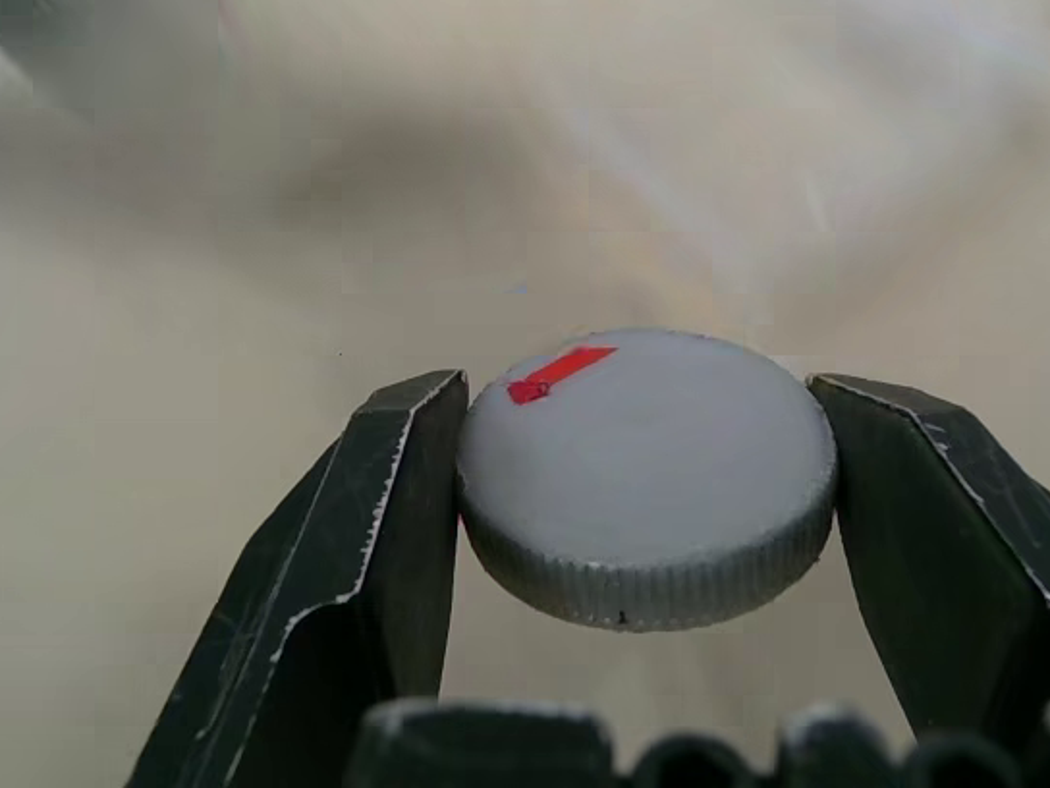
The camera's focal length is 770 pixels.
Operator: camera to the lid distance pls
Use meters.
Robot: 0.086
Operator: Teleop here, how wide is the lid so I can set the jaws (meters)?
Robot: 0.043
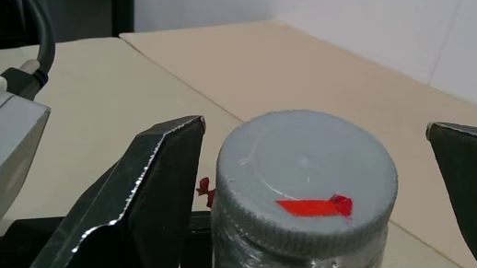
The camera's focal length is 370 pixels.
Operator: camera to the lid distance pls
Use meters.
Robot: 0.079
